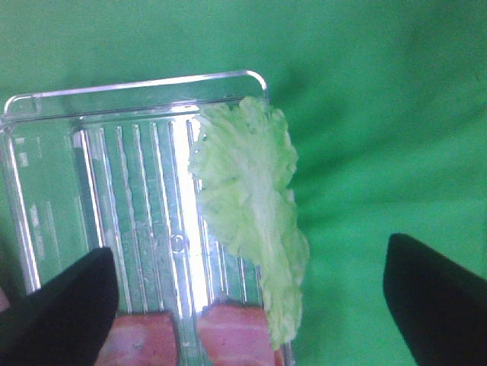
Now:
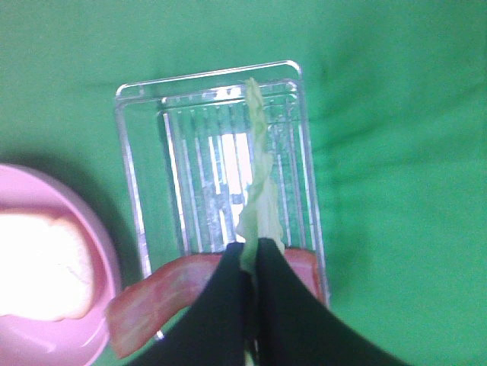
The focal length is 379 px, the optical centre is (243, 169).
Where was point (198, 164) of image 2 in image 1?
[126, 198]
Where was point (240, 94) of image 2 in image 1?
[185, 109]
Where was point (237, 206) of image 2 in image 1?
[178, 253]
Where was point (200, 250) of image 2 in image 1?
[129, 309]
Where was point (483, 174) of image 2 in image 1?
[482, 217]
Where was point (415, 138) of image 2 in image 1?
[402, 172]
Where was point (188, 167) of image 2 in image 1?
[112, 202]
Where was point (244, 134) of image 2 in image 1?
[187, 158]
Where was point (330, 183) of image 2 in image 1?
[297, 225]
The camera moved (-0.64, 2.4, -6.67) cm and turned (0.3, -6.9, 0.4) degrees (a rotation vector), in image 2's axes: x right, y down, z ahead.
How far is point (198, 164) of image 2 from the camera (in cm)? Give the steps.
Match in image 1: (126, 198)
Lens distortion: small
With the camera's turn undone = (126, 198) rotated by (-0.3, 6.9, -0.4) degrees = (175, 200)
Shift in y = 200 - 164 = 36 px
Pixels from centre = 200 - 169 = 31 px
Depth = (focal length × move down - pixels from centre × move ahead) / shift = (379 × 2.4 - 31 × (-6.67)) / 36 = (909.6 - (-206.77)) / 36 = 1116.37 / 36 = 31.0 cm
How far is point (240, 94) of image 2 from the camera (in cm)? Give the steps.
Match in image 1: (185, 109)
Lens distortion: small
With the camera's turn undone = (185, 109) rotated by (-0.3, 6.9, -0.4) degrees = (231, 112)
Shift in y = 112 - 94 = 18 px
Pixels from centre = 112 - 169 = -57 px
Depth = (focal length × move down - pixels from centre × move ahead) / shift = (379 × 2.4 - (-57) × (-6.67)) / 18 = (909.6 - 380.19) / 18 = 529.41 / 18 = 29.4 cm
